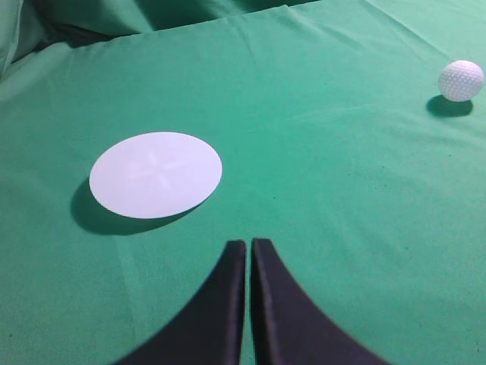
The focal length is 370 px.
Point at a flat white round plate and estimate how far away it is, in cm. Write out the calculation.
Location: (155, 174)
Endpoints: (89, 175), (221, 175)
Size in pixels = 221 - 89 = 132 px
True size ≈ 11.9 cm
Distance from the camera = focal length · true size / size in pixels = 370 · 11.9 / 132 = 33.4 cm
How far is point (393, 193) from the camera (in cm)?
30.0
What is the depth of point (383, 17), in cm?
57.9
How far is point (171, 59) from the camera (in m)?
0.55
